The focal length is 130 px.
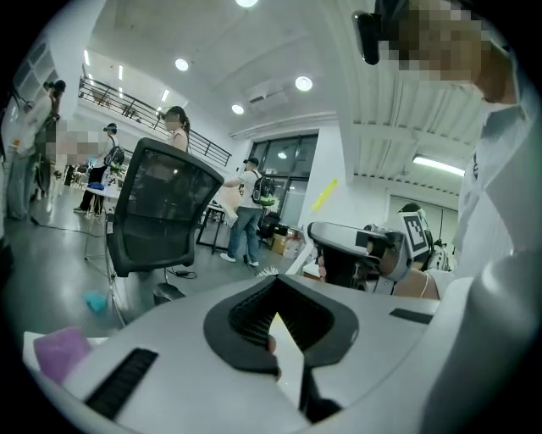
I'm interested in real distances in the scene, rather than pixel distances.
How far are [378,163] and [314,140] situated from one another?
2857mm

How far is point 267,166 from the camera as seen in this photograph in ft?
17.454

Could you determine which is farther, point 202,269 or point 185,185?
point 202,269

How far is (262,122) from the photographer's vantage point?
4.950 m

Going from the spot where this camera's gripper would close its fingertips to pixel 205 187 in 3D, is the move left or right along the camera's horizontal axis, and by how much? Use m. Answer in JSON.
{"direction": "left", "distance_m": 0.365}

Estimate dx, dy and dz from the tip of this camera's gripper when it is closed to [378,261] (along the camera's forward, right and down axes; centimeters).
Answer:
(2.9, 13.9, 1.1)

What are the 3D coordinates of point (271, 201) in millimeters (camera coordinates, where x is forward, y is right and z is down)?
(1843, -3, -197)

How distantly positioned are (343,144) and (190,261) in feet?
8.510

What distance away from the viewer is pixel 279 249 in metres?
3.298

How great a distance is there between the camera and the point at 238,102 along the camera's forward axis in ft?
13.752

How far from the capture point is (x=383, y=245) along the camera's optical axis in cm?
13.8

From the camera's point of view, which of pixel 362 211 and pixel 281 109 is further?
pixel 281 109

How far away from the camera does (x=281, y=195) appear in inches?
185.37

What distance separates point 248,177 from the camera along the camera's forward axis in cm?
183.0

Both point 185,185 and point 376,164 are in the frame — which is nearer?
point 185,185

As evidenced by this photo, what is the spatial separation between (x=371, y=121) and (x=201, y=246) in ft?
11.351

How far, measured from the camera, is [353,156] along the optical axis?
2120 millimetres

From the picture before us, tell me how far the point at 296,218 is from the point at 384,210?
8.571ft

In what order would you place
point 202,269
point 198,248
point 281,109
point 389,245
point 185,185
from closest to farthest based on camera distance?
point 389,245 → point 185,185 → point 202,269 → point 198,248 → point 281,109

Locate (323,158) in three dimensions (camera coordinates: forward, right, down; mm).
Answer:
(3735, 1645, -1790)

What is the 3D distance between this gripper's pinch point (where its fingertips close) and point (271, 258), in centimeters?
272.2

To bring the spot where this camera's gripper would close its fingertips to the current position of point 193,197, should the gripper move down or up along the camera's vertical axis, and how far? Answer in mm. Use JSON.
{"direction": "up", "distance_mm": 143}

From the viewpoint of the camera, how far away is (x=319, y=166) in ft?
12.355

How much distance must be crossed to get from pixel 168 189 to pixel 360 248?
2.238ft

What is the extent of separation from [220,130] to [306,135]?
4.079 meters

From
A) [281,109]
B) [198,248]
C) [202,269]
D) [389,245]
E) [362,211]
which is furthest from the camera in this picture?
[281,109]

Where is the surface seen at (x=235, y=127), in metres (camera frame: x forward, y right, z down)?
(5.707, -1.842, -4.500)
